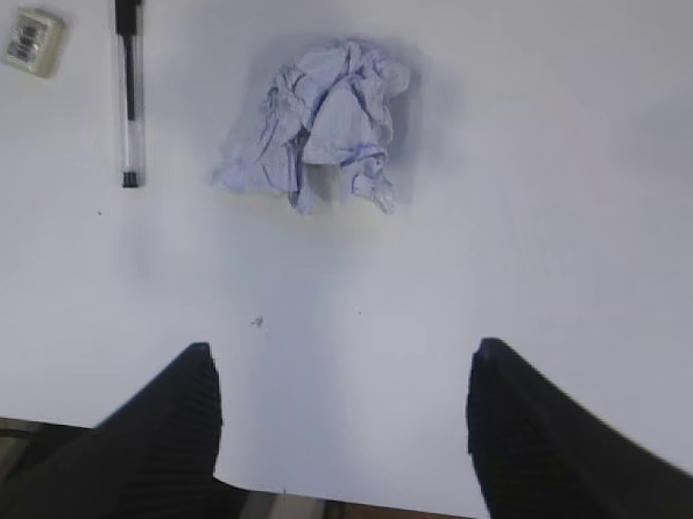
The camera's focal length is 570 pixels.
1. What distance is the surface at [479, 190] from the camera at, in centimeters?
The z-distance from the camera to the surface at [479, 190] is 30.4 cm.
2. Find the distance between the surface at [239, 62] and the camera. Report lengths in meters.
The range from the camera to the surface at [239, 62] is 0.305 m.
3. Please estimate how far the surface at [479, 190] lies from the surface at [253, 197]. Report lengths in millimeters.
Between the surface at [479, 190] and the surface at [253, 197], the distance is 122 mm.
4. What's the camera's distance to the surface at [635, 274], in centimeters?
From the lens, the surface at [635, 274] is about 30.5 cm away.
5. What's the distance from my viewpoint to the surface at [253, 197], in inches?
Seen from the camera, the surface at [253, 197] lies at a depth of 12.3 in.
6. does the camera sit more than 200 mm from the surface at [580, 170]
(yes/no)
Yes.
